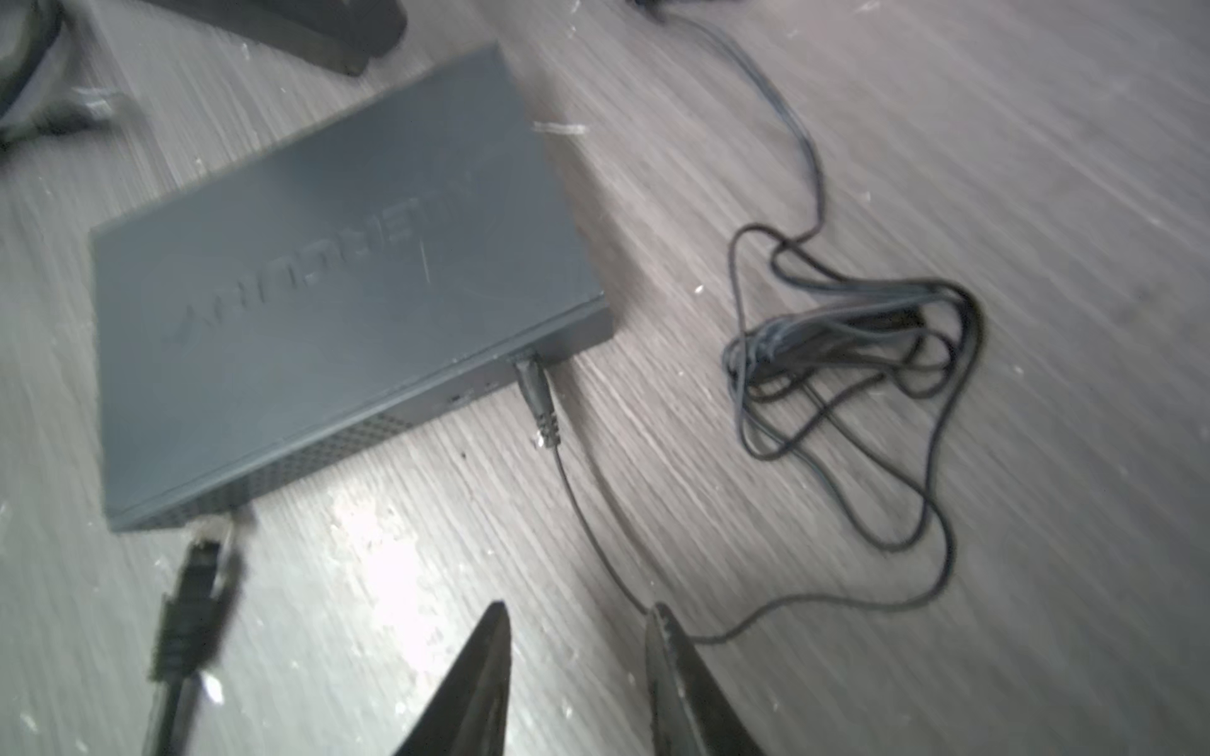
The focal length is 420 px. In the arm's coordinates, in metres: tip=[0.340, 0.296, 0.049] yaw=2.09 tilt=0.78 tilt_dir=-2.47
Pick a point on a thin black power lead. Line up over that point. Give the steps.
Thin black power lead: at (536, 392)
Going straight down, the gripper lands at: (592, 598)
Error right in the picture: about -0.013 m
Error up in the picture: about 0.054 m
Picture right, in the arm's axes = (cos(yaw), sin(yaw)) = (cos(2.09), sin(2.09)) = (-0.496, 0.868)
Picture up, in the arm's axes = (-sin(yaw), cos(yaw)) = (-0.868, -0.496)
Move = error right * picture right + error up * picture up = -0.013 * (-0.496, 0.868) + 0.054 * (-0.868, -0.496) = (-0.040, -0.038) m
New position = tip + move = (0.340, 0.296) + (-0.040, -0.038) = (0.300, 0.258) m
Length of the move = sqrt((-0.040)^2 + (-0.038)^2) = 0.055 m
Lined up before moving (within 0.02 m)? 0.055 >= 0.02, so no
